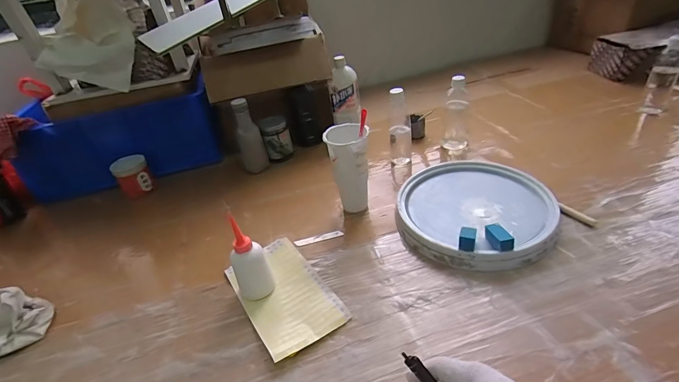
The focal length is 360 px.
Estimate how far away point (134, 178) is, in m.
0.923
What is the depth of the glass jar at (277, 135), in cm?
102.4
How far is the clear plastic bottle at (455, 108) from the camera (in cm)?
93.9
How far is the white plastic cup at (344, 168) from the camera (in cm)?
75.1
